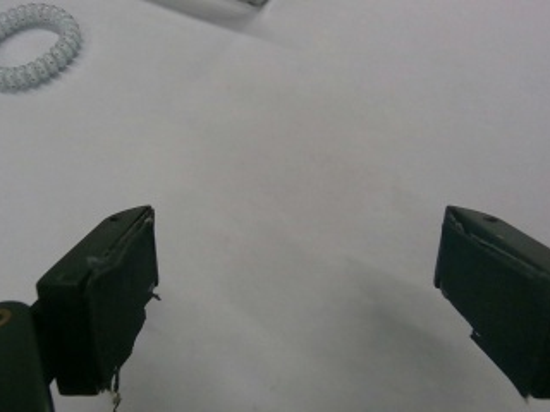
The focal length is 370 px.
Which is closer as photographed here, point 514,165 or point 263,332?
point 263,332

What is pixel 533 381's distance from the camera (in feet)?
0.22

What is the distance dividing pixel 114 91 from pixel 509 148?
0.562ft

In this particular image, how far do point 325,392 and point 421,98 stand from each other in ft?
0.41

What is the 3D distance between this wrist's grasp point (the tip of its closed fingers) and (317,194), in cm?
3.5

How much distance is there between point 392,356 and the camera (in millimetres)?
120

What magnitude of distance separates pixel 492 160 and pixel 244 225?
102 millimetres

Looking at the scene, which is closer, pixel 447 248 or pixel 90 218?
pixel 447 248

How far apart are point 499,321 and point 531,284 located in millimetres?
12

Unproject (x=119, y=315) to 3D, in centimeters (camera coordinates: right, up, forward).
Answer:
(-3.1, -2.1, 7.2)

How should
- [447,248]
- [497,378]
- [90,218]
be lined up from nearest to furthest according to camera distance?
[447,248] → [497,378] → [90,218]

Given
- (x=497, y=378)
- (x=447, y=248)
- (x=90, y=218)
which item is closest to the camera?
(x=447, y=248)

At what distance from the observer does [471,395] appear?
0.12m

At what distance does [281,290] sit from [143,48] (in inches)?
5.31

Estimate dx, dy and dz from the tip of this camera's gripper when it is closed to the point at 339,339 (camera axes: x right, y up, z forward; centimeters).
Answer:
(1.5, -3.7, 0.9)

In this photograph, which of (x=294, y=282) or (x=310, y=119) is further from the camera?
(x=310, y=119)

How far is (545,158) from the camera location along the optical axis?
0.15 metres

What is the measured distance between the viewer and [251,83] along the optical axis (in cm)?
16.8

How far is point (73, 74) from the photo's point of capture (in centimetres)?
17.3

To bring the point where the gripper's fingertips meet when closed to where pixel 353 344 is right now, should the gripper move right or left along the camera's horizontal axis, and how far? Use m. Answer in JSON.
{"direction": "right", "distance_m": 0.020}

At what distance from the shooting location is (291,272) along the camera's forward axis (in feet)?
0.43

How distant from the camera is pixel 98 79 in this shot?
171 mm

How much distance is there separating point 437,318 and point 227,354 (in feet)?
0.23

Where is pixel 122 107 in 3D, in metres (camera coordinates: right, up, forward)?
(-0.068, 0.044, 0.164)

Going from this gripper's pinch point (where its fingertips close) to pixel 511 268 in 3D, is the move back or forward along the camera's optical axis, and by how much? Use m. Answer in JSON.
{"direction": "back", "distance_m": 0.042}

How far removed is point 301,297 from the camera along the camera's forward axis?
5.02 inches

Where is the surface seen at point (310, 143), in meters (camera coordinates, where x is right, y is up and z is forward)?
(0.014, 0.026, 0.154)
